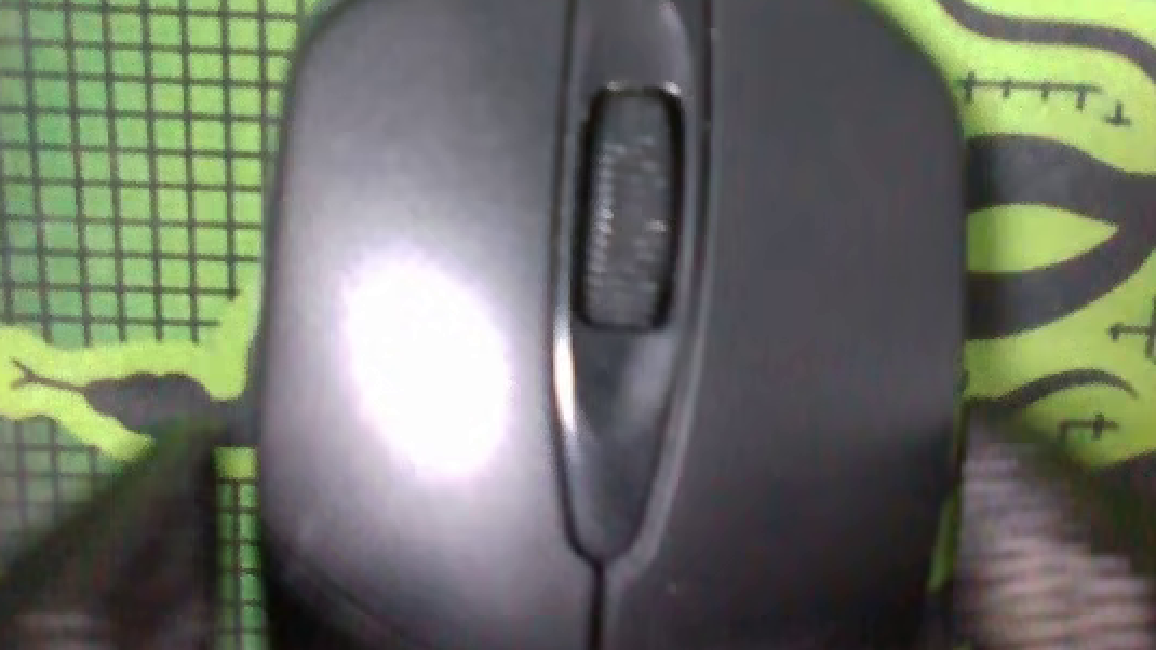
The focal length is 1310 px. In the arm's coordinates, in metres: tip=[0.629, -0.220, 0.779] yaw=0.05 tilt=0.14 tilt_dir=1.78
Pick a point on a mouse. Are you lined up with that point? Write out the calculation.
Mouse: pixel (603, 340)
Going straight down, the gripper lands at: (569, 498)
Gap right in the picture: about 0.002 m
Gap up in the picture: about 0.021 m
Picture right, in the arm's axes = (cos(yaw), sin(yaw)) = (cos(0.05), sin(0.05)) = (0.999, 0.050)
Picture up, in the arm's axes = (-sin(yaw), cos(yaw)) = (-0.050, 0.999)
Move = gap right * picture right + gap up * picture up = 0.002 * (0.999, 0.050) + 0.021 * (-0.050, 0.999) = (0.001, 0.021) m
New position = tip + move = (0.629, -0.220) + (0.001, 0.021) = (0.630, -0.199) m
Distance to move = sqrt(0.001^2 + 0.021^2) = 0.021 m
Lined up (within 0.02 m)? 0.021 >= 0.02, so no
